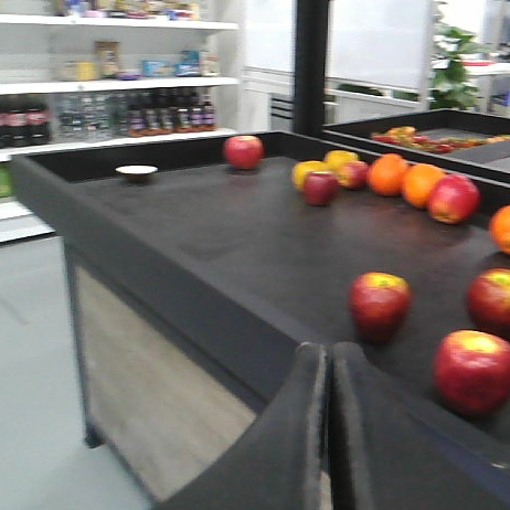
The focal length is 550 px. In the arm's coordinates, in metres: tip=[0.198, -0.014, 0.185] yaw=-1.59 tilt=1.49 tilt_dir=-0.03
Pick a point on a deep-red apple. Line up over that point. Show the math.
Deep-red apple: at (475, 361)
Where the gripper would land: below the image
Error right in the image ≈ 0.152 m
Error up in the image ≈ 0.313 m
Image right, in the arm's axes = (cos(yaw), sin(yaw)) = (cos(-1.59), sin(-1.59)) = (-0.019, -1.000)
Image up, in the arm's axes = (-sin(yaw), cos(yaw)) = (1.000, -0.019)
Move = error right · image right + error up · image up = 0.152 · (-0.019, -1.000) + 0.313 · (1.000, -0.019) = (0.310, -0.158) m
Target = tip + move = (0.198, -0.014) + (0.310, -0.158) = (0.508, -0.172) m
Distance to move = √(0.310² + (-0.158)²) = 0.348 m
Lined up before moving (within 0.02 m)? 0.348 ≥ 0.02, so no
